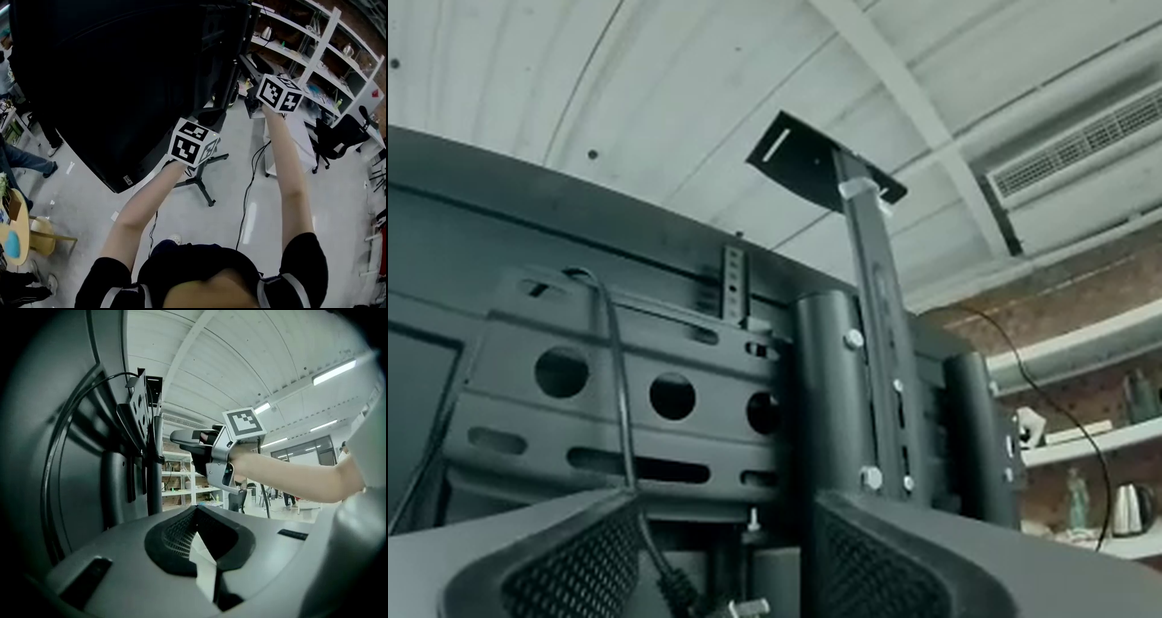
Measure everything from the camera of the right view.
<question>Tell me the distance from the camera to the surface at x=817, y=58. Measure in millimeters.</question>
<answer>1294</answer>
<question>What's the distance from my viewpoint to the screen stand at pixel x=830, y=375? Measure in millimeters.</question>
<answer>230</answer>
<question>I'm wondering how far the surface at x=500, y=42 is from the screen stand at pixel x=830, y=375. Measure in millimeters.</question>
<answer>1873</answer>
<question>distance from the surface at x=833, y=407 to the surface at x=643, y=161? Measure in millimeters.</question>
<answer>1853</answer>
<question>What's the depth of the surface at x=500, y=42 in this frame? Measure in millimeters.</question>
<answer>996</answer>
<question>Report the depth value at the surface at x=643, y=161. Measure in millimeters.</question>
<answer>1691</answer>
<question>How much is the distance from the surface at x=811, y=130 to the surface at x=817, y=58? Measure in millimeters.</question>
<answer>1150</answer>
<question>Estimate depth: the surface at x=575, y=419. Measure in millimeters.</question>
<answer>164</answer>
